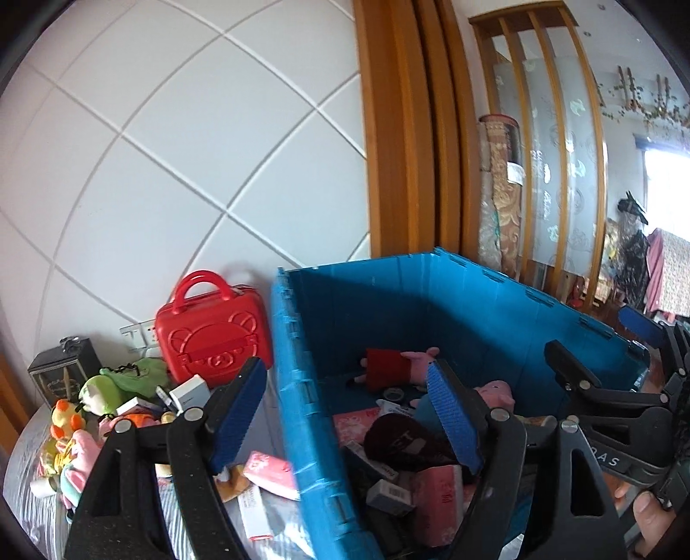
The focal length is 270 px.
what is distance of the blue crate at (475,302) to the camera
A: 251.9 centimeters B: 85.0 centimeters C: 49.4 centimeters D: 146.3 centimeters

C

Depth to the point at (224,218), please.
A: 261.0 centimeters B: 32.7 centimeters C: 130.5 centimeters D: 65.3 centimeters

D

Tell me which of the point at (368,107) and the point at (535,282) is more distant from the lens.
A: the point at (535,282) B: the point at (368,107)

A

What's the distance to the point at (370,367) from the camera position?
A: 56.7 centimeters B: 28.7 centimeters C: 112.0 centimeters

A

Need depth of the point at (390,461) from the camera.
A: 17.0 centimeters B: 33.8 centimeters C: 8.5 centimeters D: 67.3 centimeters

B

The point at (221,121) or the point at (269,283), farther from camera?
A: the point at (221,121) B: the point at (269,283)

B

